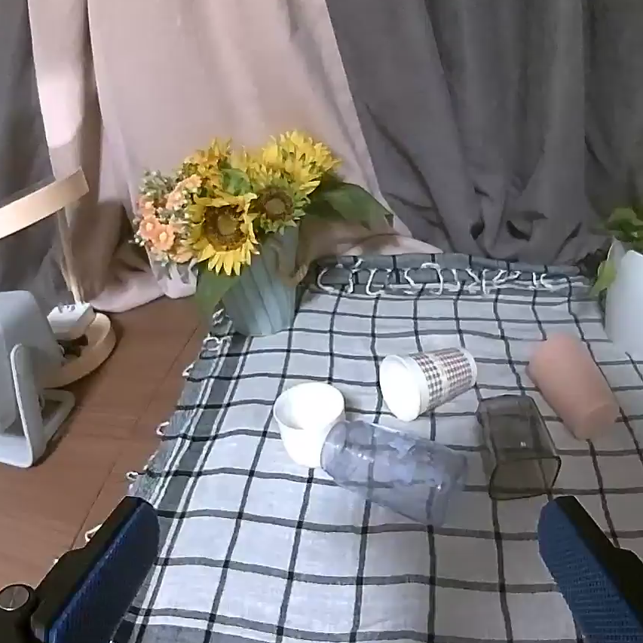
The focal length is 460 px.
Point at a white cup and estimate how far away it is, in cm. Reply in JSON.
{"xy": [307, 422], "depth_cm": 46.0}
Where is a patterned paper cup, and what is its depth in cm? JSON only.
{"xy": [427, 381], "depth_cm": 47.2}
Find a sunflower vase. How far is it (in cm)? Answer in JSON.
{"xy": [256, 293], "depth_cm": 60.8}
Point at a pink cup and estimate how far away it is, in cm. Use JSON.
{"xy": [572, 385], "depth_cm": 45.0}
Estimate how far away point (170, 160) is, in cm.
60.7
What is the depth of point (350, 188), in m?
0.624
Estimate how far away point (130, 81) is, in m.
0.525
